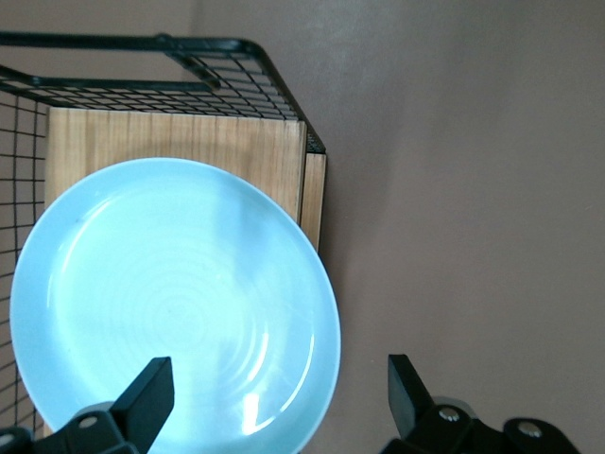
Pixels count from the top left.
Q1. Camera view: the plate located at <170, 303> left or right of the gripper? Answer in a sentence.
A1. In the photo, the plate located at <170, 303> is found to the left of the gripper.

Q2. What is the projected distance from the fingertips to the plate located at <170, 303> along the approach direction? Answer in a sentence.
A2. Depth-wise, along the approach, the plate located at <170, 303> lies in front of the fingers by 42 mm.

